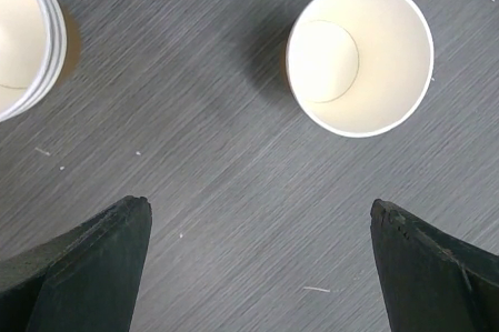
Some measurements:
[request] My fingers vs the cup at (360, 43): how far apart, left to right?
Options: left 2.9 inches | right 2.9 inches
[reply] right 2.9 inches
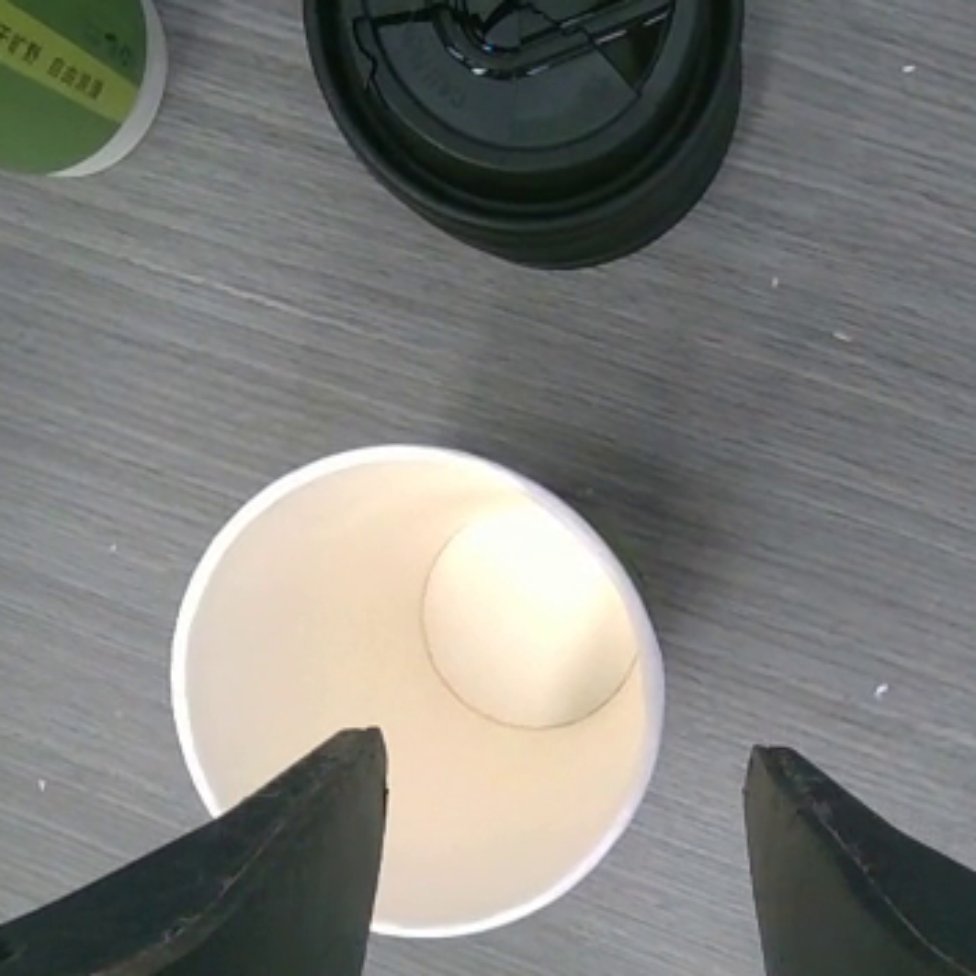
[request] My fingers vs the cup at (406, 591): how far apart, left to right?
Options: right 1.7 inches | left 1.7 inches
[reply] left 1.7 inches
